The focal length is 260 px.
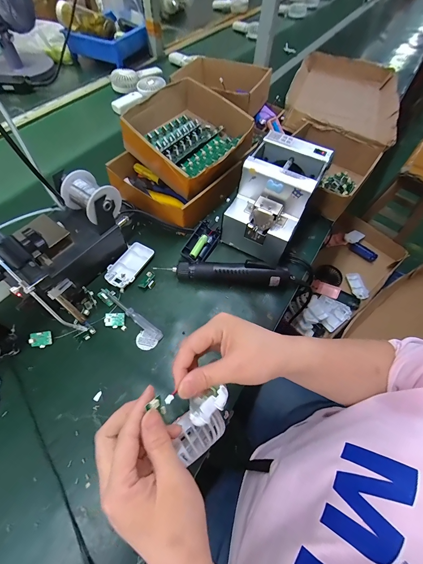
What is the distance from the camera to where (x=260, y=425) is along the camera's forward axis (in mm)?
506

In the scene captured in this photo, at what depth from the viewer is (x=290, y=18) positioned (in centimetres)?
130.7

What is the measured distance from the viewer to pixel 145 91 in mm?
763

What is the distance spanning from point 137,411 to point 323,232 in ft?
1.606

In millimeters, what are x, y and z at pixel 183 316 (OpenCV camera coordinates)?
(-48, 58, 440)

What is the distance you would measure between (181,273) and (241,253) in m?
0.135

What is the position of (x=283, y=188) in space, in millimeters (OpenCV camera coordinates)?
(116, -152, 420)

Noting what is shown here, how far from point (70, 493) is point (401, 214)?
150.5cm

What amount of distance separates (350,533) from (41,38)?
1.397m

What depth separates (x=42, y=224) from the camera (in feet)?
1.308

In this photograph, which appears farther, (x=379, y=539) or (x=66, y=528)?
(x=66, y=528)

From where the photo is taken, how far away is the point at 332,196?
520 millimetres

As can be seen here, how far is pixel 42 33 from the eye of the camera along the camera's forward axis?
87.2 centimetres

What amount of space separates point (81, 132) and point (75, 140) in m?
0.032

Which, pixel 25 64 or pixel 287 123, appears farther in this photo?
pixel 25 64

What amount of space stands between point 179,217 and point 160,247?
0.071m

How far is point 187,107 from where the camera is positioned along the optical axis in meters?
0.614

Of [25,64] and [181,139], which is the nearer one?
[181,139]

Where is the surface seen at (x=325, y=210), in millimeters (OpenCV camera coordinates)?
(246, -154, 558)

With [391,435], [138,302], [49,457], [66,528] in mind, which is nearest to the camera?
[391,435]

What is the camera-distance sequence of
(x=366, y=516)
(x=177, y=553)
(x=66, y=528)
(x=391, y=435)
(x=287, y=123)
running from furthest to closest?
1. (x=287, y=123)
2. (x=66, y=528)
3. (x=391, y=435)
4. (x=366, y=516)
5. (x=177, y=553)

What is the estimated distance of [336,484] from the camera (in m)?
0.242

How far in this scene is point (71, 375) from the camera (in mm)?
379
